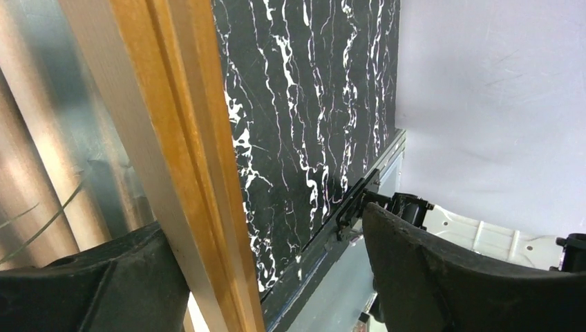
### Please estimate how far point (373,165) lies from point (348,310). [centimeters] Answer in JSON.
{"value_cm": 40.4}

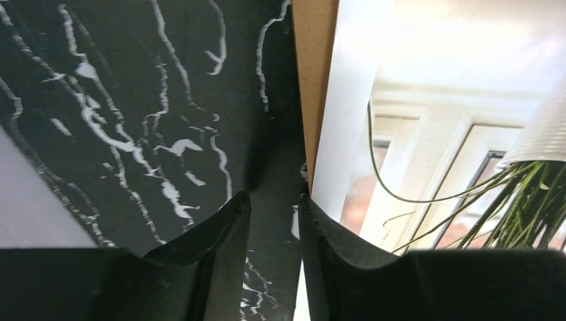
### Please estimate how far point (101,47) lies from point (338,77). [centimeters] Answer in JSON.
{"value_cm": 9.3}

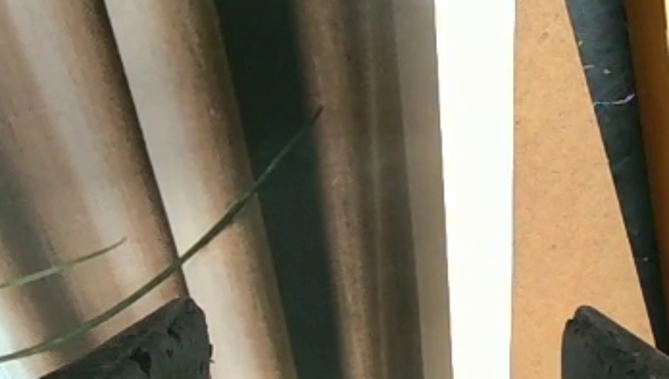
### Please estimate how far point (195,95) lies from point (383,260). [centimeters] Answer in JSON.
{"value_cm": 6.3}

